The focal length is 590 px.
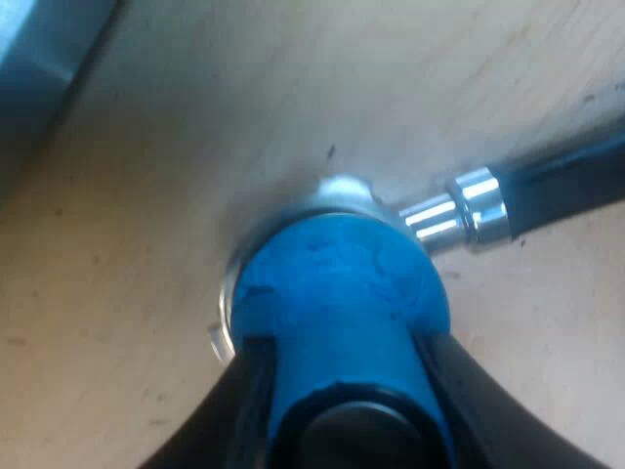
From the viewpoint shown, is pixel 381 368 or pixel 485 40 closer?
pixel 381 368

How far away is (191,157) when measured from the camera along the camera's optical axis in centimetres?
19.2

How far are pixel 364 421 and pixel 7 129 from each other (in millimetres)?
154

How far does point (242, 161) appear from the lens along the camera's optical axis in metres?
0.19

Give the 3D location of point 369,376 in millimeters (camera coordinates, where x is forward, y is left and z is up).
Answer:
(78, -6, -17)

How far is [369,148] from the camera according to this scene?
0.20 metres

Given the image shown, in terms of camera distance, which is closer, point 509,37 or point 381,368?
point 381,368

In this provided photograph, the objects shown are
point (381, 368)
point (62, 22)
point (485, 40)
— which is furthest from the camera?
point (485, 40)

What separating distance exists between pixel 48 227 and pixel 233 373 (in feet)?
0.38

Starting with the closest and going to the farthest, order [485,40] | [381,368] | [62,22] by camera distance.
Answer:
1. [381,368]
2. [62,22]
3. [485,40]

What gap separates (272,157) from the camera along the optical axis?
7.67 inches

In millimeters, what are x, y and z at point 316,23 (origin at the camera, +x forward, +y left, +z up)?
(192, 1, 73)

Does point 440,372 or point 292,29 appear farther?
point 292,29

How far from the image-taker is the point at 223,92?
0.19 metres

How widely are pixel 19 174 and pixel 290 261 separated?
0.12 m

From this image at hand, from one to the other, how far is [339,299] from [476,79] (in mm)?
125

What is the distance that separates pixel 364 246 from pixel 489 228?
0.07 metres

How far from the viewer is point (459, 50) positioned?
198 mm

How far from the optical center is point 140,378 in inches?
7.75

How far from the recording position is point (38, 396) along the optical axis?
0.19m

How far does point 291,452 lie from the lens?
76 mm

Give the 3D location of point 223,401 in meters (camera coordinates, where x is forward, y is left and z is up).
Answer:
(0.092, 0.015, -0.023)

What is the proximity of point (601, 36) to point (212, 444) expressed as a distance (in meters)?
0.19
